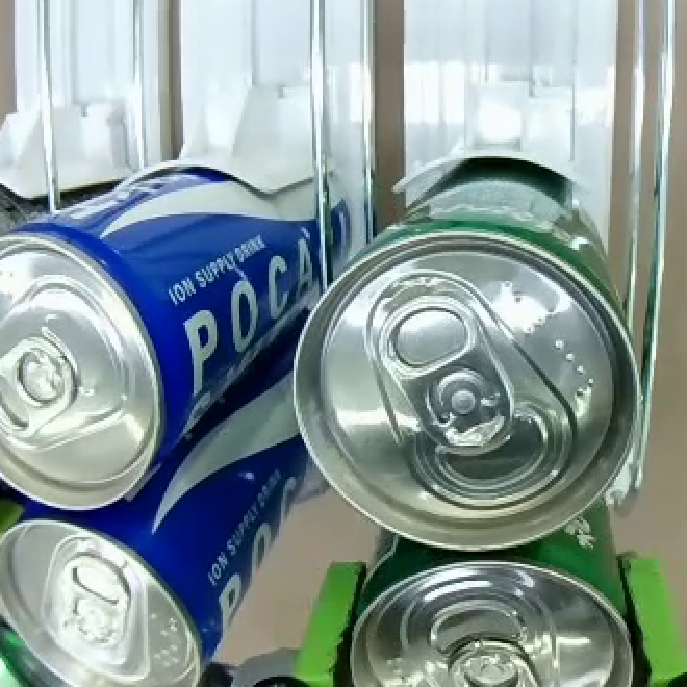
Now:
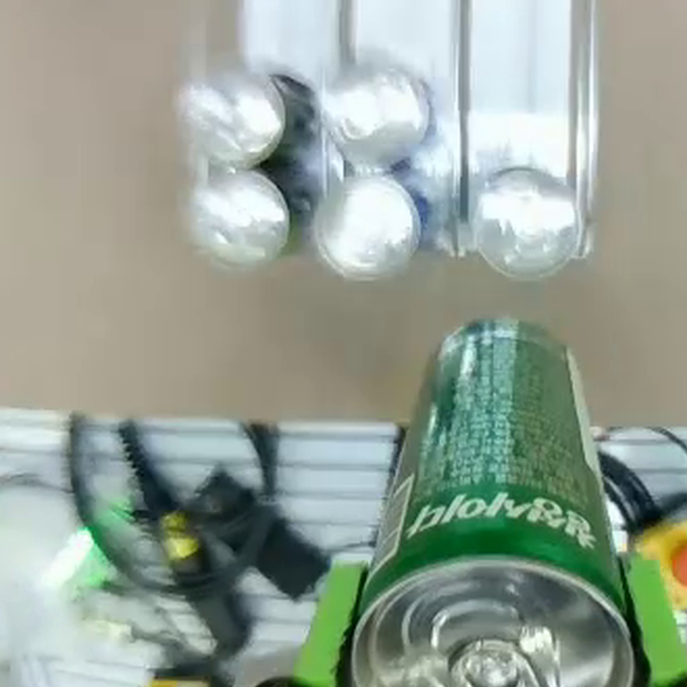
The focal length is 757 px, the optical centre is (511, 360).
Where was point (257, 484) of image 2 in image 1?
hidden
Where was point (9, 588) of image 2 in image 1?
out of view
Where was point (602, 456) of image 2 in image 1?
hidden
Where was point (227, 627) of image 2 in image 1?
out of view
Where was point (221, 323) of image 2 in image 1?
hidden
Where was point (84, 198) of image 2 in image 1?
out of view
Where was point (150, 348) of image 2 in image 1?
out of view
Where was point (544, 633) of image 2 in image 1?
moved
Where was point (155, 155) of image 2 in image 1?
out of view
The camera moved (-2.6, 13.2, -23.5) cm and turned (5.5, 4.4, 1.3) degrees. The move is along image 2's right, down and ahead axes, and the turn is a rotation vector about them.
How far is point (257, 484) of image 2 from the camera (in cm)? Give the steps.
Same point in image 1: hidden, so can't triangulate
Depth by eye ≈ 70.1 cm
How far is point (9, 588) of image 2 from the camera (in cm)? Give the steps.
Same point in image 1: out of view, so can't triangulate
Depth by eye ≈ 56.5 cm
